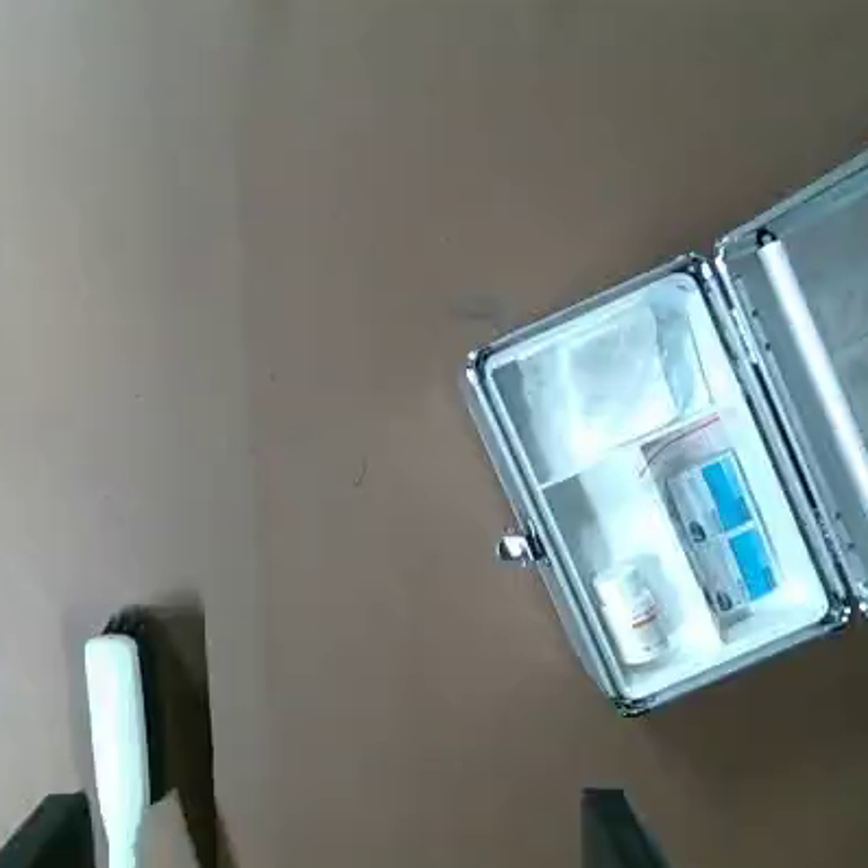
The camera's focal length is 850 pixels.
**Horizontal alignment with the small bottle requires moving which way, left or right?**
right

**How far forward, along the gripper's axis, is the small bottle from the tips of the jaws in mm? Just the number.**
373

